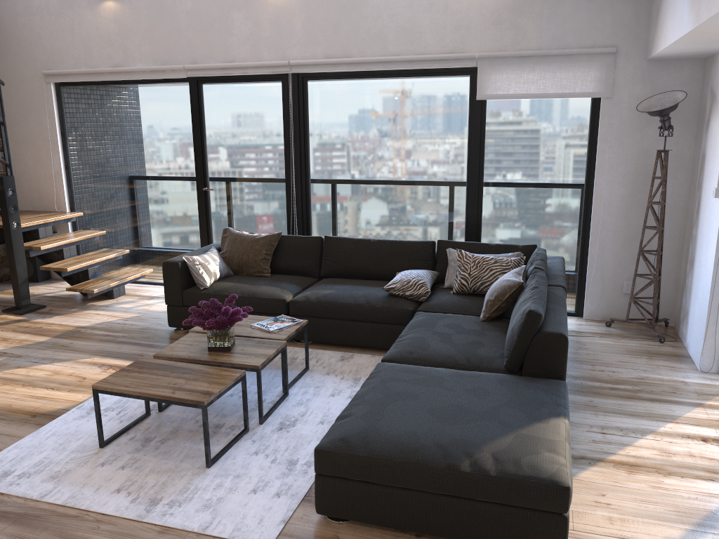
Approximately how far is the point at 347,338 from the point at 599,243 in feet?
7.30

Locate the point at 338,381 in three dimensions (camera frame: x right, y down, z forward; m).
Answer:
(-0.14, 0.66, 4.00)

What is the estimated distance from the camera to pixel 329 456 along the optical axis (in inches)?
98.5

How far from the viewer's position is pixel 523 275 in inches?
165

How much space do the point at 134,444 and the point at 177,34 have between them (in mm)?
3998

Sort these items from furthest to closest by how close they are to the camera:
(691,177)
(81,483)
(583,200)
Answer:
(583,200), (691,177), (81,483)

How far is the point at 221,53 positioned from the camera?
562 centimetres

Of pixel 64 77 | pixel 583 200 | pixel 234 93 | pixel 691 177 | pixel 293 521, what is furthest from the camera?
pixel 64 77

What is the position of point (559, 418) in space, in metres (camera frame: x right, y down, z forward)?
(0.88, 0.61, 2.73)

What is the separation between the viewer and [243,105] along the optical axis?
5770mm

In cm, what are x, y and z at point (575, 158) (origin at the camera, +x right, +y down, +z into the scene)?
(175, -98, 504)

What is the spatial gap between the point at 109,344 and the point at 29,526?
7.46ft

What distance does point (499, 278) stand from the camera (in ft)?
14.7

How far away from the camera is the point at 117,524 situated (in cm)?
260

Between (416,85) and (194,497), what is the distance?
381cm

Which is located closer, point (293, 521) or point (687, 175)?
point (293, 521)

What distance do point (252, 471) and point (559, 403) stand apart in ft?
4.86

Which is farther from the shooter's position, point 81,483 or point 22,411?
point 22,411

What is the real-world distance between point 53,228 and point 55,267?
3.94 ft

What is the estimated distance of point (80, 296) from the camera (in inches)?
239

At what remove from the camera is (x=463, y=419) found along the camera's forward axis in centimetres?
266

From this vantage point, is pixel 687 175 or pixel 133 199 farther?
pixel 133 199

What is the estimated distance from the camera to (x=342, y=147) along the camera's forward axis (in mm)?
5586
